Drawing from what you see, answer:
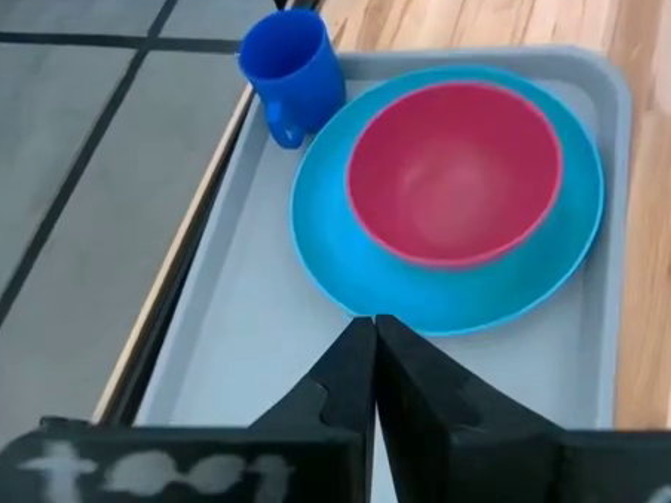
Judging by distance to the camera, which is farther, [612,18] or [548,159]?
[612,18]

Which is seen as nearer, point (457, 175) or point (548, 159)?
point (548, 159)

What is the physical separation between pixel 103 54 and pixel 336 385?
270.5 cm

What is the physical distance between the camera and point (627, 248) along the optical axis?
1.231ft

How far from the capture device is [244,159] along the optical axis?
1.669 feet

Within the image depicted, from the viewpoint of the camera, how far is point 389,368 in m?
0.086

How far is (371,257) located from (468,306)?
9.7cm

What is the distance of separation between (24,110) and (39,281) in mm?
1020

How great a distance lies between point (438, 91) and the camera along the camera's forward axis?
1.254ft

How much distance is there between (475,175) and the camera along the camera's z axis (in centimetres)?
40.9

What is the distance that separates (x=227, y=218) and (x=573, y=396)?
13.50 inches

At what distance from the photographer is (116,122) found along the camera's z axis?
205.5 centimetres

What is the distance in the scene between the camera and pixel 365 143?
1.260 ft

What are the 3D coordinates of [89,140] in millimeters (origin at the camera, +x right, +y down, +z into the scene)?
(-1058, -480, 2055)

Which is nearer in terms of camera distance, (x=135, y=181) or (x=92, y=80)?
(x=135, y=181)

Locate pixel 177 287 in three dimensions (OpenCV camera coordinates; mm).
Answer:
(-154, 35, 467)

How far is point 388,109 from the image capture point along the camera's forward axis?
382 mm

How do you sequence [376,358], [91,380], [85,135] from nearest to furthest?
[376,358]
[91,380]
[85,135]

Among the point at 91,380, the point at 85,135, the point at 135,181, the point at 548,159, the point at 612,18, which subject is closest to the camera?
the point at 548,159

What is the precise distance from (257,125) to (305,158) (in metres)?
0.101

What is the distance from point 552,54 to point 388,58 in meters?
0.156

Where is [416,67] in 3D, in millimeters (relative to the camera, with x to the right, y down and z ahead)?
(83, -188, 491)

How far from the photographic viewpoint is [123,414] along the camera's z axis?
1.410 feet
